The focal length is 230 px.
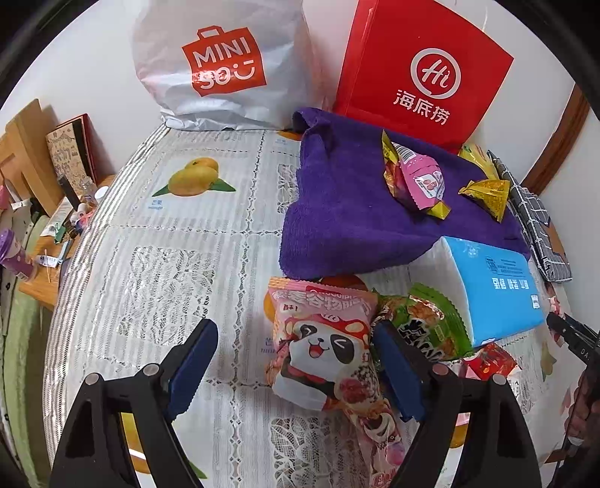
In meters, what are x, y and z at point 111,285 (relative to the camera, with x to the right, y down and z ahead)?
(-0.152, 0.020, 0.143)

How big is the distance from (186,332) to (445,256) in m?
0.193

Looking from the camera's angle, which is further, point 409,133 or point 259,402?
point 409,133

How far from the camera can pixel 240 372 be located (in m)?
0.132

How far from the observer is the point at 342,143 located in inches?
10.90

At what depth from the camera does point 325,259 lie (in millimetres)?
160

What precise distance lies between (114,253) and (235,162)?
0.159 m

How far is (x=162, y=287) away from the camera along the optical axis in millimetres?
152

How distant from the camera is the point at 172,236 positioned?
176 millimetres

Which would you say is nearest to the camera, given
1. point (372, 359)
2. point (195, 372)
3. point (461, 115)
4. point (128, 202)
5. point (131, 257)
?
point (195, 372)

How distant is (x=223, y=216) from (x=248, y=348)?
11.5 centimetres

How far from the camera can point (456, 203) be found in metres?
0.268

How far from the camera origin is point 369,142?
0.930ft

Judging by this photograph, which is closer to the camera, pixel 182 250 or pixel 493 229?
pixel 182 250

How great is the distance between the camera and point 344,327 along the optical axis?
0.372ft

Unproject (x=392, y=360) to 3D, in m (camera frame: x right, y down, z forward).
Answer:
(0.042, 0.044, 0.088)

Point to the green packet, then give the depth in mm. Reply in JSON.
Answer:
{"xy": [431, 330], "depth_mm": 107}

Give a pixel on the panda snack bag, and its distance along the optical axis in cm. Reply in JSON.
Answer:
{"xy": [323, 349], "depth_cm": 9.9}

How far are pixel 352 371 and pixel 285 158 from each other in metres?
0.232
